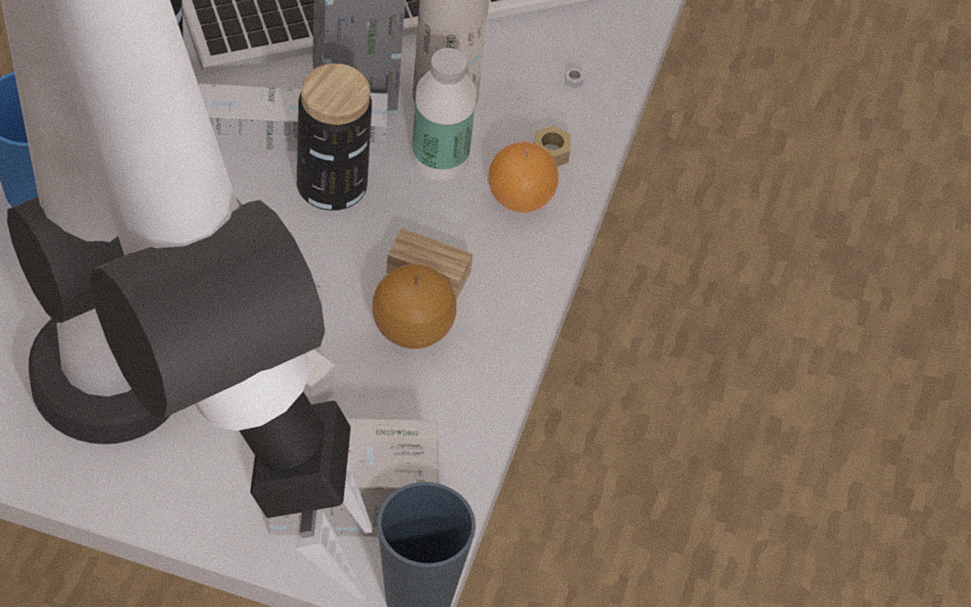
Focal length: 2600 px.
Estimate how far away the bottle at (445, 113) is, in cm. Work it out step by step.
Actual size: about 5.1 cm
Endpoints: (415, 111), (474, 116)
Size in the image = sqrt((474 - 415)^2 + (116 - 111)^2) = 59 px
Depth = focal length * actual size / size in the image = 2600 * 5.1 / 59 = 224.7 cm
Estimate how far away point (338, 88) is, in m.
2.174
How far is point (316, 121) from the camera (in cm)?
217.3
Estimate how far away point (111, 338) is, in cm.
154.0
